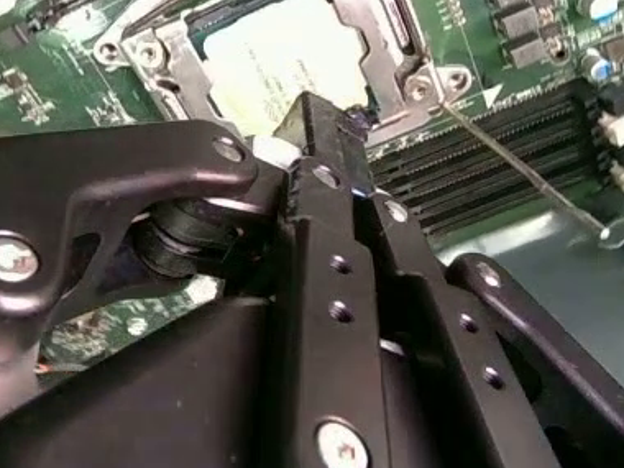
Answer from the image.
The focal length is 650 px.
- the point at (452, 156) → the point at (127, 294) length (cm): 14.4
- the point at (603, 316) depth (from camera) (cm): 20.4
- farther from viewpoint the point at (99, 322) vs the point at (156, 51): point at (99, 322)
- more distant of the point at (43, 237) / the point at (587, 76): point at (587, 76)
- the point at (127, 294)/the point at (452, 156) farther from lens: point at (452, 156)
- distance between the point at (603, 316) and the point at (99, 322) (cm): 18.1
- distance the point at (43, 237) to the point at (156, 51) (cm): 12.7
